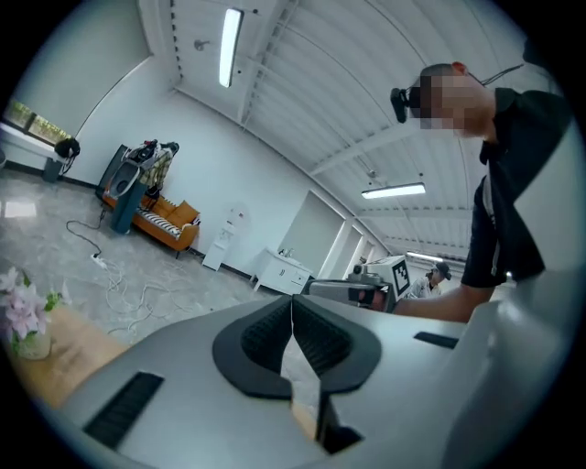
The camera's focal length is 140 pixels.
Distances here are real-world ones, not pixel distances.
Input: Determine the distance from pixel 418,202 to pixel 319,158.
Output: about 226 cm
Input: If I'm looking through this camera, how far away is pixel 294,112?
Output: about 183 cm
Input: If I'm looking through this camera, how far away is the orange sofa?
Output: about 175 cm
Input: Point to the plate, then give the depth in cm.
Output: not in frame
